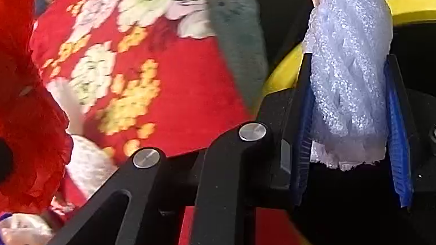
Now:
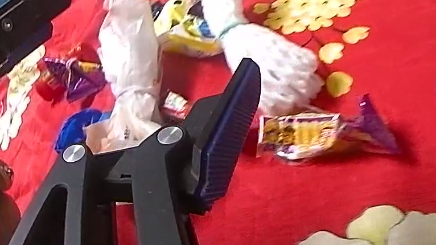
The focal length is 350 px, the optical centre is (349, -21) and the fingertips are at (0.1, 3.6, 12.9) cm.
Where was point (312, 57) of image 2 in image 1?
[108, 156]
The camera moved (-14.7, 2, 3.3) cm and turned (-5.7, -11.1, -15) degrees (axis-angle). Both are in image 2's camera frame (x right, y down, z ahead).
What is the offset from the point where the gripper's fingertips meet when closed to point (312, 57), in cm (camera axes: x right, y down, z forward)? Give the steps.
In image 1: (108, 156)
Lens distortion: too large to triangulate
Estimated depth ≈ 20.1 cm
Right of the camera = (x - centre x) * depth / focal length = (312 - 349) * 20.1 / 350 = -2.1 cm
Down from the camera = (y - centre y) * depth / focal length = (57 - (-21)) * 20.1 / 350 = 4.5 cm
From the fingertips = (right, down, depth) - fingertips = (-2.1, 4.5, 20.1) - (0.1, 3.6, 12.9) = (-2.2, 0.9, 7.2) cm
Would the fingertips close on that exact spot? no
